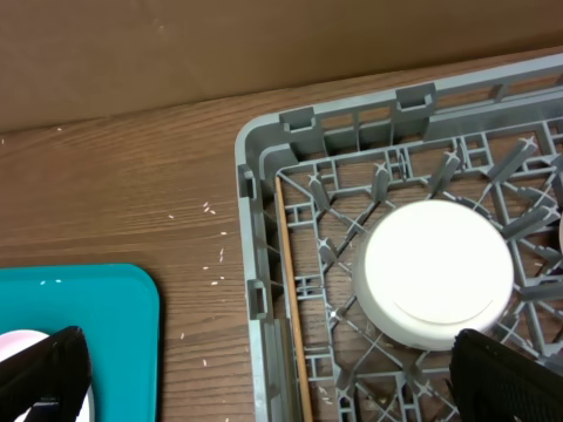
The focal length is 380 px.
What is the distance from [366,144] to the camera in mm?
382

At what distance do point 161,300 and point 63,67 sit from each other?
0.879 feet

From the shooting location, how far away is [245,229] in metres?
0.302

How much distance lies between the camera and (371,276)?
0.909ft

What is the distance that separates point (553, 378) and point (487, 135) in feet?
1.146

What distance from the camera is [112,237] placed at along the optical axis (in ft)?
1.450

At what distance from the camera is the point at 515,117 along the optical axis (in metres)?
0.346

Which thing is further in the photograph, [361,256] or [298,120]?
[298,120]

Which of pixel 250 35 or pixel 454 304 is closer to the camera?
pixel 454 304

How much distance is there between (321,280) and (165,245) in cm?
18.1

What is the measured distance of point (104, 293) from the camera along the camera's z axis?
16.55 inches

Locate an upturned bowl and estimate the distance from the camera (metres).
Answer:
[436,276], 0.266 metres

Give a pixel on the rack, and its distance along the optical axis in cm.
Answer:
(284, 129), 33.3 cm

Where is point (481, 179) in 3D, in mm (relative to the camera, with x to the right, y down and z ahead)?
(190, -30, 366)

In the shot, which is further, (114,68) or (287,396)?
(114,68)

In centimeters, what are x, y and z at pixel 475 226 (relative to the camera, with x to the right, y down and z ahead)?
(13.5, 1.1, 26.9)

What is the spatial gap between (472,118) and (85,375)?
0.351 metres

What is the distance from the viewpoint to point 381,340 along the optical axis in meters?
0.346

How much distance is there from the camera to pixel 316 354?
1.144 ft
